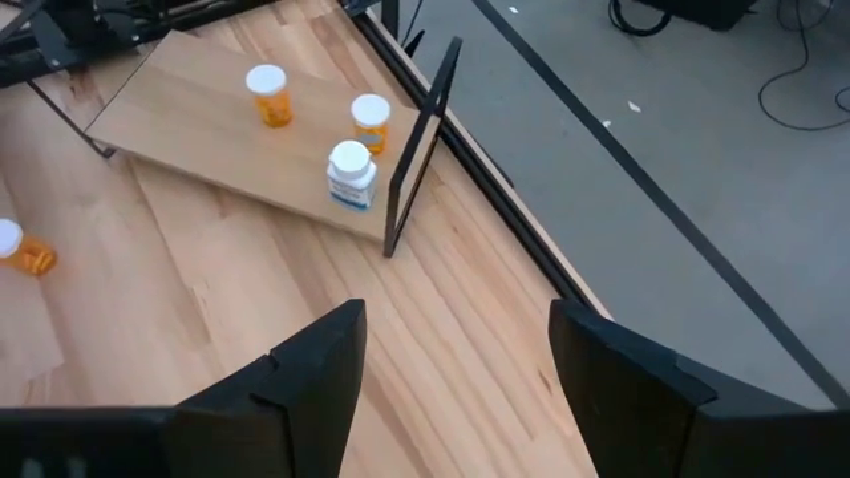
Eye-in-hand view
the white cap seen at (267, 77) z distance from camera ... 19.8 inches.
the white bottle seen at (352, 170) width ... 2.0 inches.
